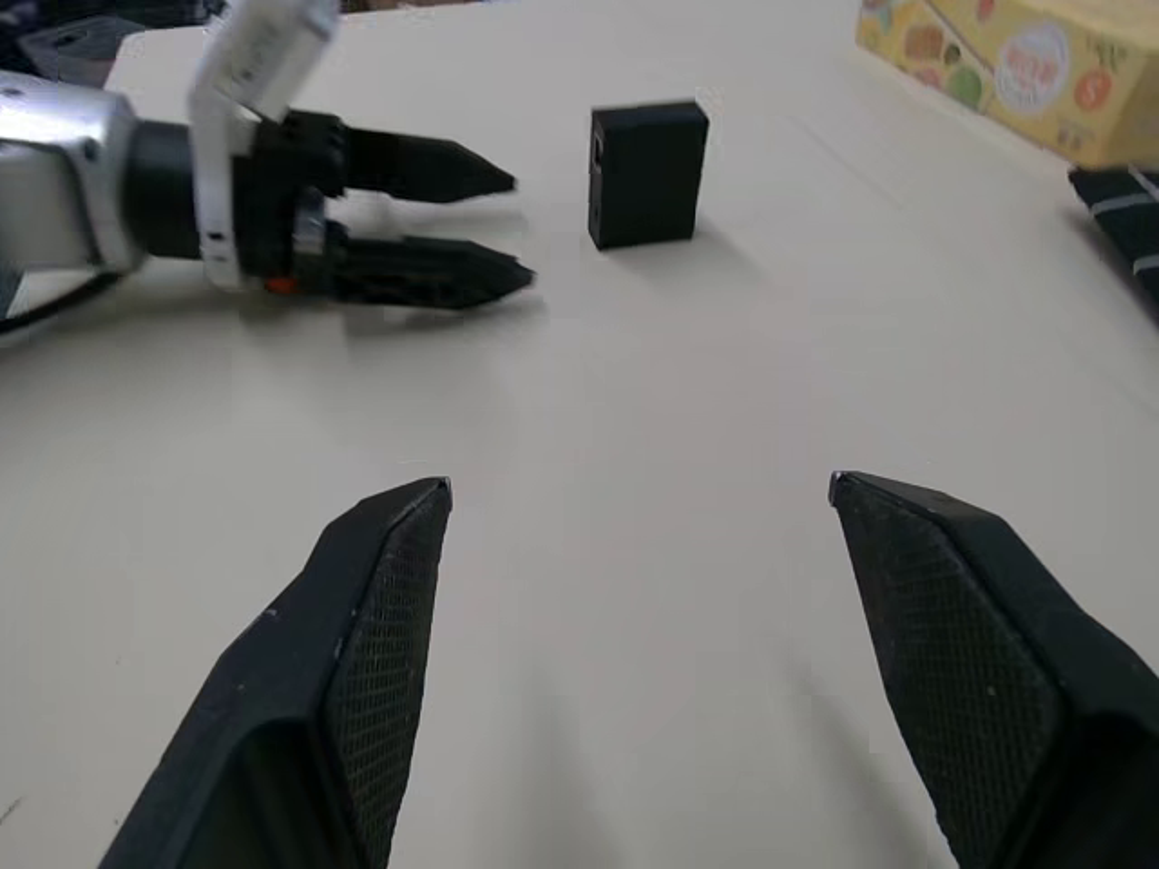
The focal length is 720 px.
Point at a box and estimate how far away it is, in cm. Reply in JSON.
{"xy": [647, 172], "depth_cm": 28.8}
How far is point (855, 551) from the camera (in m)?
0.10
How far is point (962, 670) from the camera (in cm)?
7.0
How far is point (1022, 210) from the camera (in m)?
0.34
